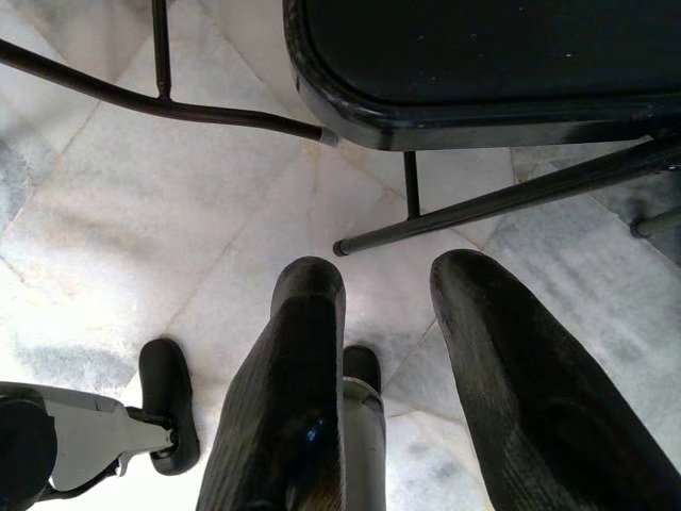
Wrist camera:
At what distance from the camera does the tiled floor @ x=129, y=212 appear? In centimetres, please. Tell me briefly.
Roughly 67.6 centimetres from the viewpoint.
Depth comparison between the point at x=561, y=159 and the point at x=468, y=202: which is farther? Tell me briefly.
The point at x=561, y=159.
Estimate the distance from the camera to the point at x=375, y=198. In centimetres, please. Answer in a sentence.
Its depth is about 64.5 centimetres.
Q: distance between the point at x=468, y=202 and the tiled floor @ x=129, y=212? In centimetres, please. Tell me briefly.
About 52.7 centimetres apart.
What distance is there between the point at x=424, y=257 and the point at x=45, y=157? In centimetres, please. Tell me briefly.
approx 63.0 centimetres
